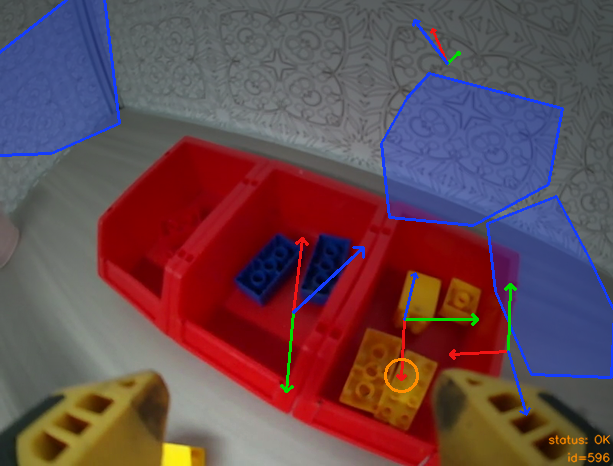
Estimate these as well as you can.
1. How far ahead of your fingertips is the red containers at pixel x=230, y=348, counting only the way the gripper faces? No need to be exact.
4 inches
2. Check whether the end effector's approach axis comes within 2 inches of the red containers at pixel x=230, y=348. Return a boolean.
False
